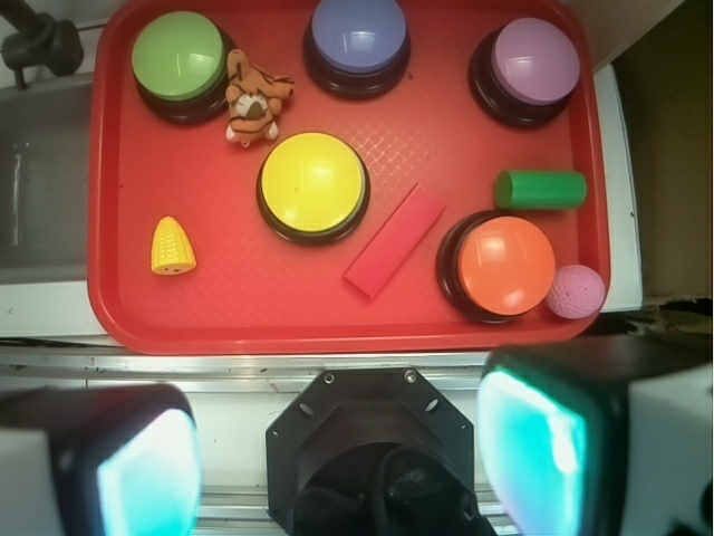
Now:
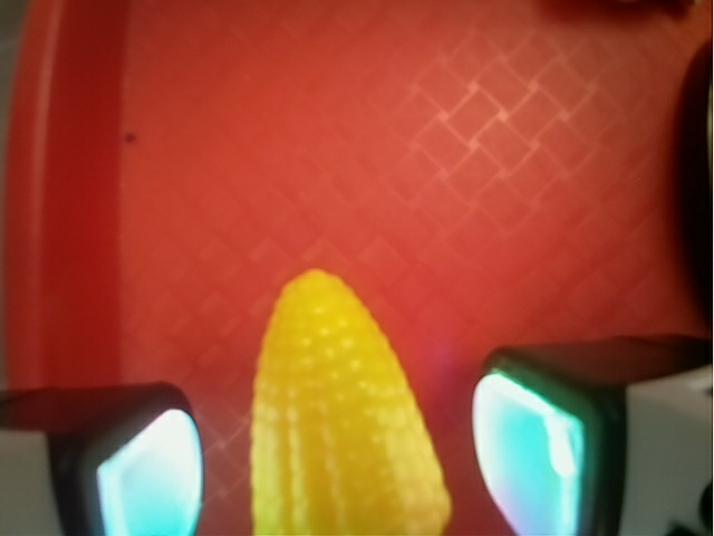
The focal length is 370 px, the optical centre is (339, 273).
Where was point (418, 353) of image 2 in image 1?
[199, 239]
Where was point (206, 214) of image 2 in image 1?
[144, 206]
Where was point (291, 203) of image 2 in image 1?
[167, 203]
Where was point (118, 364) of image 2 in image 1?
[118, 248]
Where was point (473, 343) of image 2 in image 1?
[212, 235]
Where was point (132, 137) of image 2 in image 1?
[122, 186]
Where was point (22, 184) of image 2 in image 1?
[95, 198]
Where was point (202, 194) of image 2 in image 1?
[143, 201]
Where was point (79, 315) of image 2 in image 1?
[108, 233]
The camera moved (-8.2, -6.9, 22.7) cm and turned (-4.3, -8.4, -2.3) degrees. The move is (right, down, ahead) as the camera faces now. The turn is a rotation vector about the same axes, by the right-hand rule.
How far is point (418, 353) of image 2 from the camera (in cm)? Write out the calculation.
Same point in image 1: (199, 239)
Lens distortion: small
Without the rotation = (199, 239) rotated by (4.3, 8.4, 2.3) degrees = (259, 208)
Shift in x = 259 − 418 = -159 px
Pixels from centre = 259 − 339 = -80 px
Depth = (focal length × move right − pixels from centre × move ahead) ÷ shift = (370 × (-8.2) − (-80) × 22.7) ÷ (-159) = (-3034 − (-1816)) ÷ (-159) = -1218 ÷ (-159) = 7.7 cm
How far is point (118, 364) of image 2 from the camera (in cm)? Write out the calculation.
Same point in image 1: (118, 248)
Lens distortion: small
Without the rotation = (118, 248) rotated by (4.3, 8.4, 2.3) degrees = (186, 215)
Shift in y = 215 − 364 = -149 px
Pixels from centre = 215 − 273 = -58 px
Depth = (focal length × move down − pixels from centre × move ahead) ÷ shift = (370 × (-6.9) − (-58) × 22.7) ÷ (-149) = (-2553 − (-1316.6)) ÷ (-149) = -1236.4 ÷ (-149) = 8.3 cm
